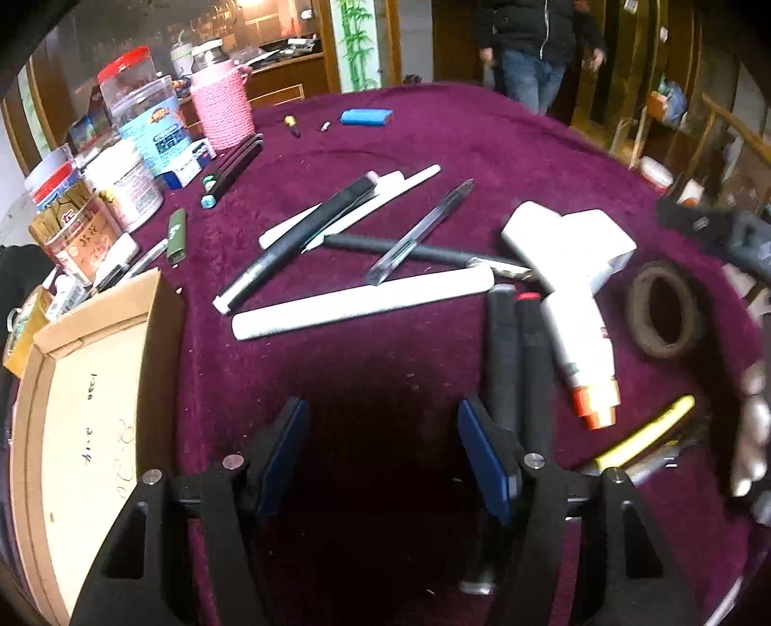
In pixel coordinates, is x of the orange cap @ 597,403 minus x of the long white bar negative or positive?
positive
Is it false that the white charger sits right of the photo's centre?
no
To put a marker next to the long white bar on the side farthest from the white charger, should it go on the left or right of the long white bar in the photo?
left
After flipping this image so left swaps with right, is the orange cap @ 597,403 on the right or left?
left
